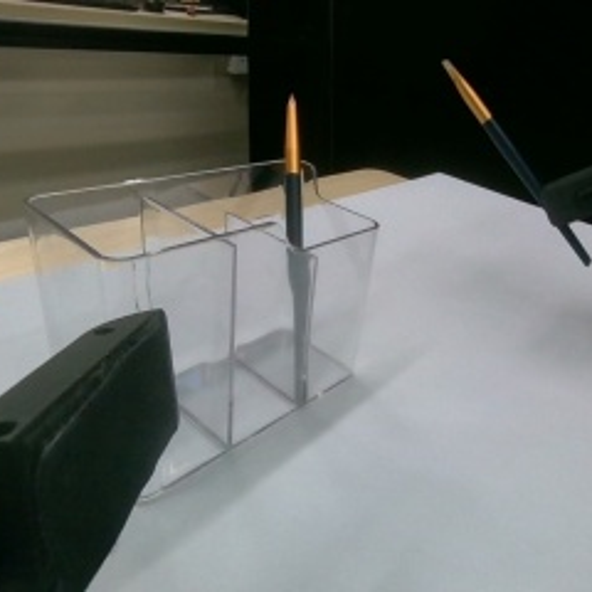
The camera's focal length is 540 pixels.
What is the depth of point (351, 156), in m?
1.591
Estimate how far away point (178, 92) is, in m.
1.628
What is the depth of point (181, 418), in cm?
19.4
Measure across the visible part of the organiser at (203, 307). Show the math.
Physical size: about 11.8 cm
Edges: (195, 170), (236, 443)
Size in pixels = sqrt((236 - 195)^2 + (443 - 170)^2) = 276 px
